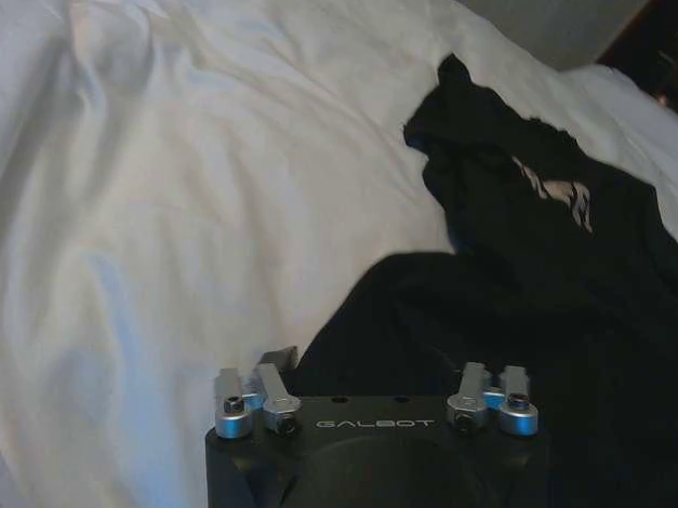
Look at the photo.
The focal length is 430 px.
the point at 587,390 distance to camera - 0.284 metres.
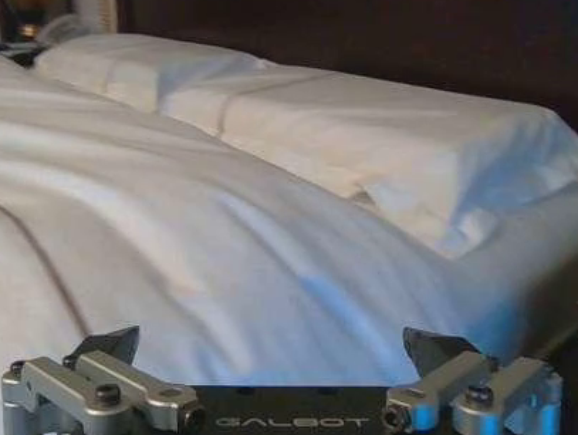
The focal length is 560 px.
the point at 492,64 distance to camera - 1.098 metres.
